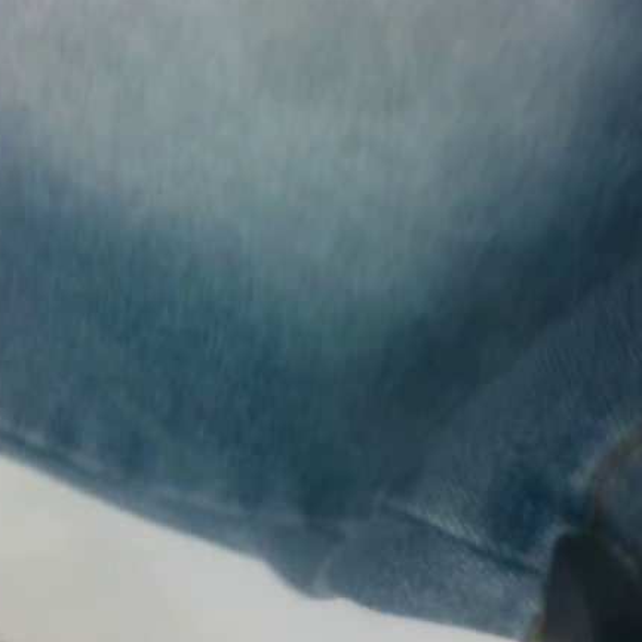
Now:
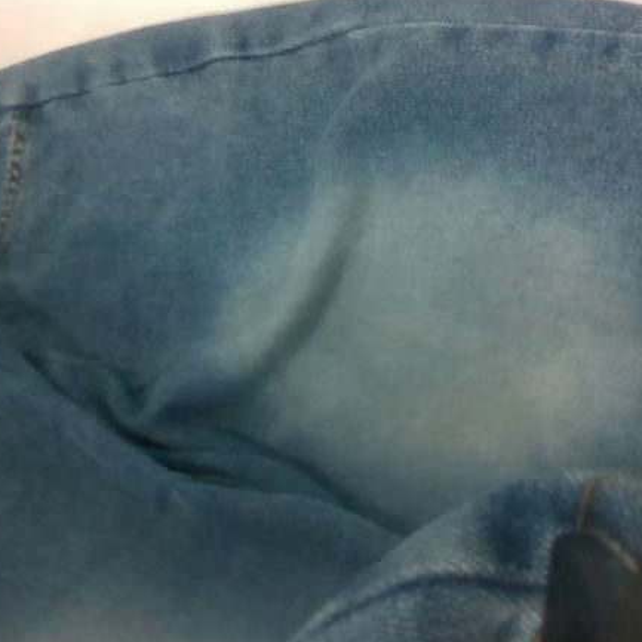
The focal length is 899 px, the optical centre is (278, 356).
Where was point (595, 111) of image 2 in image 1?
out of view
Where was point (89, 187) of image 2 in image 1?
out of view
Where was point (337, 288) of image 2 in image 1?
out of view
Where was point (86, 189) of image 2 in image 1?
out of view
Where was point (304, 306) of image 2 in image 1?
out of view
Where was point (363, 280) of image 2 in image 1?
out of view
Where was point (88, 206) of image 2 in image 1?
out of view
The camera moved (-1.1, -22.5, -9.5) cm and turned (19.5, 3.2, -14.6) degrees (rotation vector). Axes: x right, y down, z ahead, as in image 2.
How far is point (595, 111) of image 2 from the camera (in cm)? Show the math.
Same point in image 1: out of view, so can't triangulate
Estimated depth ~ 30.0 cm
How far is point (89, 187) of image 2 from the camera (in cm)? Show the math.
Same point in image 1: out of view, so can't triangulate
Estimated depth ~ 38.9 cm
